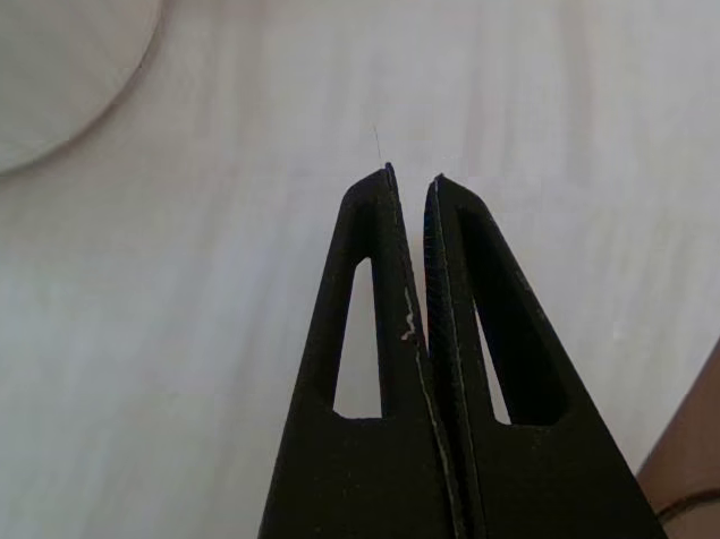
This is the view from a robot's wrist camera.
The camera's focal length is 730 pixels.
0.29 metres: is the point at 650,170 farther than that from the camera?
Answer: No
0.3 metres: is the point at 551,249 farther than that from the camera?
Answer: No
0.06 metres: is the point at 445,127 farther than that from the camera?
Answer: Yes
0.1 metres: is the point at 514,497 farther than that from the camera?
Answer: No
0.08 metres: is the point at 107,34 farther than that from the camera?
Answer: Yes
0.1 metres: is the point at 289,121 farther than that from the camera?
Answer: Yes
